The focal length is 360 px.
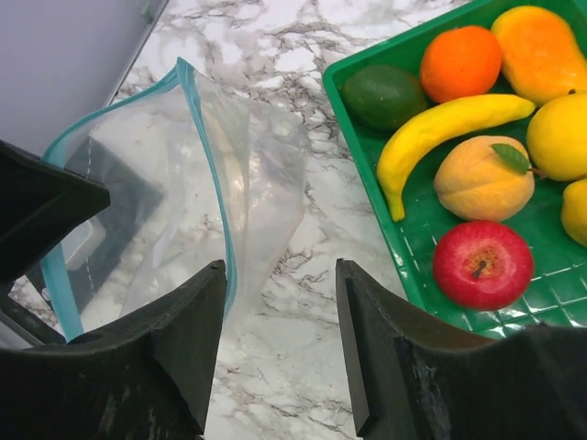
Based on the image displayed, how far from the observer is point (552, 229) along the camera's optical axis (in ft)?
1.092

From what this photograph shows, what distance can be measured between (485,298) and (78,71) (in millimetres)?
631

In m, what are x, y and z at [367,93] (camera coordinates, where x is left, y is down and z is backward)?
(-0.071, -0.129, -0.358)

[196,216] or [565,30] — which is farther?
[196,216]

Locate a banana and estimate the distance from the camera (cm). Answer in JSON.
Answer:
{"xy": [440, 127], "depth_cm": 32.1}

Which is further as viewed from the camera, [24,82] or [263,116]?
[24,82]

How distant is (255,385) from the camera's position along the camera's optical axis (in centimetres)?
37.9

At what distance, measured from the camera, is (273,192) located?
0.411 m

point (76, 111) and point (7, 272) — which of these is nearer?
point (7, 272)

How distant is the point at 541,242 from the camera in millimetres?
333

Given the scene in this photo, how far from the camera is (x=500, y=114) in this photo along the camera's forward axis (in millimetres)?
320

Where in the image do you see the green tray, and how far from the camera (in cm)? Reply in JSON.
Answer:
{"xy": [540, 306], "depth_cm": 32.0}

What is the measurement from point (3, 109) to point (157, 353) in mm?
581

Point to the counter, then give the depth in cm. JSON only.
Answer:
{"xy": [274, 386], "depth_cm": 37.3}

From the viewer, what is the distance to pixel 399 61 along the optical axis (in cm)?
38.3

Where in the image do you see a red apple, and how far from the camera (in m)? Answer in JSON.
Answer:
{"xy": [484, 265], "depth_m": 0.284}

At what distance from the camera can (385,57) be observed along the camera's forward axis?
1.231 ft

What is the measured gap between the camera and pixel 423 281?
0.355 m

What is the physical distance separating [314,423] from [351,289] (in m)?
0.296

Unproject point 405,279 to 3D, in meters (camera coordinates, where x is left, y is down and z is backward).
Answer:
(-0.092, 0.047, -0.301)

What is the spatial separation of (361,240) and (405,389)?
1.087 feet
